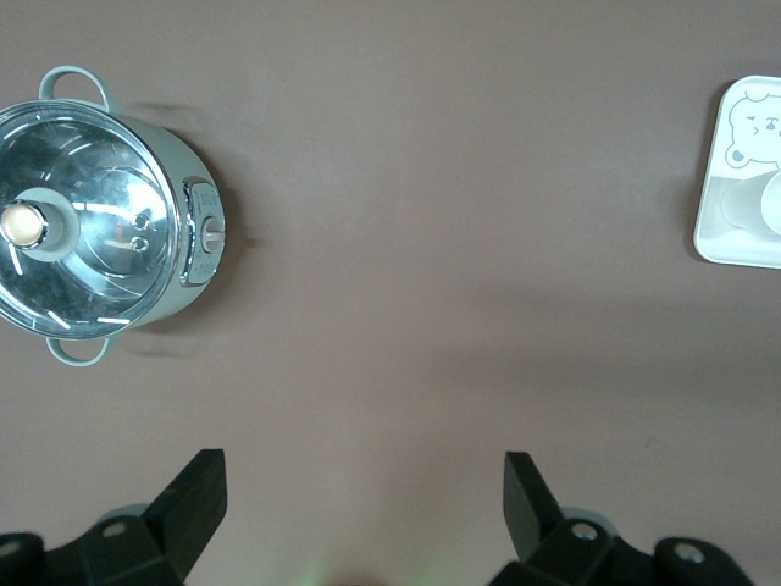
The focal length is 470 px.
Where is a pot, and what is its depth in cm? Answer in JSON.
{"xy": [112, 220], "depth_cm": 56.3}
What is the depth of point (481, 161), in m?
0.586
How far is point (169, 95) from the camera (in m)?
0.584
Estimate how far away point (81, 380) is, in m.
0.647
